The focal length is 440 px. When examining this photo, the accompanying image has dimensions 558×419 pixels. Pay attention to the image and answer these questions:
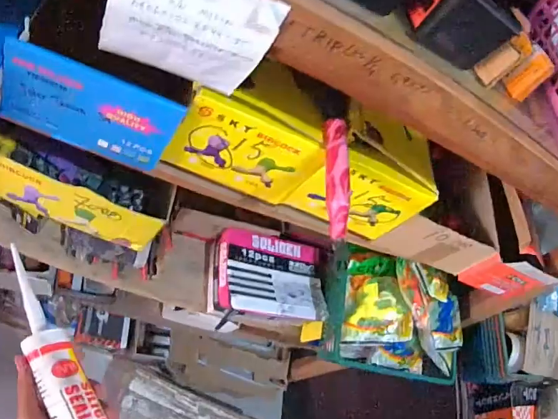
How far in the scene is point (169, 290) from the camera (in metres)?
0.704

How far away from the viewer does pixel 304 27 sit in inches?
10.65

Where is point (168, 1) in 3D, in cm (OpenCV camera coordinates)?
(-6.9, -13.1, 25.0)

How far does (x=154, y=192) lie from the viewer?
0.667m

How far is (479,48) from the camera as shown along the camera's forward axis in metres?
0.318

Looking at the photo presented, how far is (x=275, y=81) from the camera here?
42.6 cm

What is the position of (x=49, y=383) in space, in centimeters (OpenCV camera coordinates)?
(-19.0, 15.2, 31.5)

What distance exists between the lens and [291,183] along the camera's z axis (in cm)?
48.6

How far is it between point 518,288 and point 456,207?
0.641 ft

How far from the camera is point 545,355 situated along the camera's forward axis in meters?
0.766

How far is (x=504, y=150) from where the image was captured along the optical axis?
1.177 ft

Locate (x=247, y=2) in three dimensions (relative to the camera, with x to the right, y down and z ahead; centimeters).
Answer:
(-1.9, -12.9, 25.2)

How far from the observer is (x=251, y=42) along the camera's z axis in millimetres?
278
